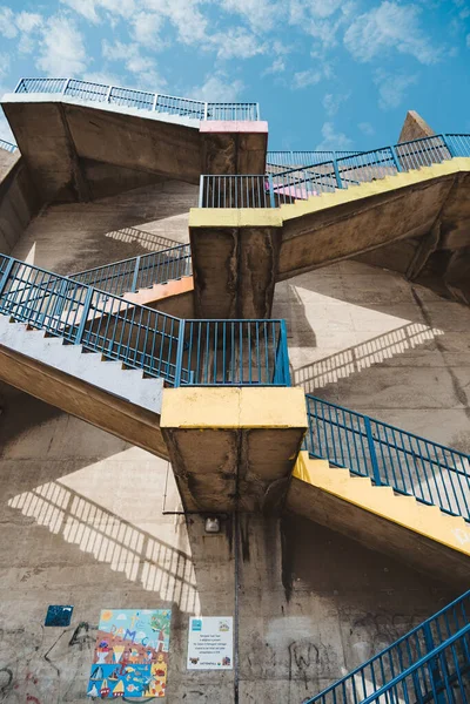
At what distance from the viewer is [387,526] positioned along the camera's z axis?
5.52 meters

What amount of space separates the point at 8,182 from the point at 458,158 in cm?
1156

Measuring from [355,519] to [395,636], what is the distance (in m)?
2.11

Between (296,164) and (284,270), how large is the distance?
5.89m

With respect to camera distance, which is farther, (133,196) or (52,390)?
(133,196)

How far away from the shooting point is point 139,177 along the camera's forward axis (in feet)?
44.2

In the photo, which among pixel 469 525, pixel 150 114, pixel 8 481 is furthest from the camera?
pixel 150 114

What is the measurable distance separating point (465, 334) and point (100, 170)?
11.6m

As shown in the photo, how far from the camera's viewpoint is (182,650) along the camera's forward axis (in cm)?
616

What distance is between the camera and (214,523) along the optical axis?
7.02 metres

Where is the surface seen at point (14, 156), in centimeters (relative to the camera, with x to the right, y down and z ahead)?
(-651, -578, 1193)

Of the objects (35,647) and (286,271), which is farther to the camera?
(286,271)

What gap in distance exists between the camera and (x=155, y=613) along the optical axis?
6.44 meters

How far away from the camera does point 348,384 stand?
29.8 feet

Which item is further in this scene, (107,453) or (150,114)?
(150,114)

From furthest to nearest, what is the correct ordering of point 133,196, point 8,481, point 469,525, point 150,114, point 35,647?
point 133,196 → point 150,114 → point 8,481 → point 35,647 → point 469,525

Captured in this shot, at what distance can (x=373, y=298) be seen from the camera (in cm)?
1065

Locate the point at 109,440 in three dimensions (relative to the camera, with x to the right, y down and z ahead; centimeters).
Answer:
(-255, 181, 823)

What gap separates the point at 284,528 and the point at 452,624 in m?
2.89

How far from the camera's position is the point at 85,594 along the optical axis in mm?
6617

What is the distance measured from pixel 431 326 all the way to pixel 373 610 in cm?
661

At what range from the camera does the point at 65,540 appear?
23.4 feet

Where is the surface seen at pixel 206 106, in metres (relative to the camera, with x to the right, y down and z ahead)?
(-0.79, -6.76, 11.09)
